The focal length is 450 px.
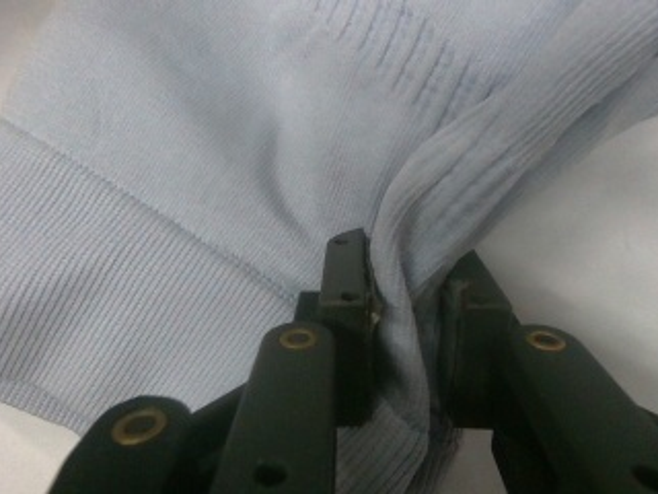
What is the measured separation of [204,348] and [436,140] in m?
0.07

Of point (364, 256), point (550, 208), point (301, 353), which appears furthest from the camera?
point (550, 208)

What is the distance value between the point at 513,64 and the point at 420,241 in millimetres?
49

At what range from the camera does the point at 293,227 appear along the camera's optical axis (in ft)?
0.35

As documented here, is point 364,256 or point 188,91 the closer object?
point 364,256

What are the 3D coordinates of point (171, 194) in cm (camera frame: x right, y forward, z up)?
(-4.0, 11.6, 1.3)

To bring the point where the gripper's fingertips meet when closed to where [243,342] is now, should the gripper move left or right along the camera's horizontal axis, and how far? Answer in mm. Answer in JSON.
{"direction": "left", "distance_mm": 34}

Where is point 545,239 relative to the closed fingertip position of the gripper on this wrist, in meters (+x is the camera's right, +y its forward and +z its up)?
(0.042, 0.001, 0.008)

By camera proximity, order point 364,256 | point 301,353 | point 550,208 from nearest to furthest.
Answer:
point 301,353
point 364,256
point 550,208

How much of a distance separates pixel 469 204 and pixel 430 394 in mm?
36

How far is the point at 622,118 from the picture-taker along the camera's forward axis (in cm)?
8.8

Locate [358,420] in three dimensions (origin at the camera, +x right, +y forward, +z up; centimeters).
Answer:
(0.5, 7.8, -3.0)

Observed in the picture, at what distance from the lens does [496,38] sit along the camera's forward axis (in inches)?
4.01

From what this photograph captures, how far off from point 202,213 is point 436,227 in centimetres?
5.9

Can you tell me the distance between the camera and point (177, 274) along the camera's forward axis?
109mm

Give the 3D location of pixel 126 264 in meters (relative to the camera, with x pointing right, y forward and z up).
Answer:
(-0.050, 0.114, -0.004)

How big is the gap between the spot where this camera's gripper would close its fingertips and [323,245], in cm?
1.9

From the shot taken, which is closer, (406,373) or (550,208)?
(406,373)

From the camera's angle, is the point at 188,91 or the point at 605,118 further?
the point at 188,91

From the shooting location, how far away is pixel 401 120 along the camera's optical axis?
0.10 metres

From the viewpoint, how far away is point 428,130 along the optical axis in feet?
0.34

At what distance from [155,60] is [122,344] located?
78 millimetres

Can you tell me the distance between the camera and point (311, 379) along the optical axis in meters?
0.06

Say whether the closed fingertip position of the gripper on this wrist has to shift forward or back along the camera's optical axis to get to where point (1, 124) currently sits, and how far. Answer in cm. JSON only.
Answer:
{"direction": "forward", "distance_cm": 2.1}

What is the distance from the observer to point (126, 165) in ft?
0.40

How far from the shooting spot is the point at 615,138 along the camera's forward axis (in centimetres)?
11.6
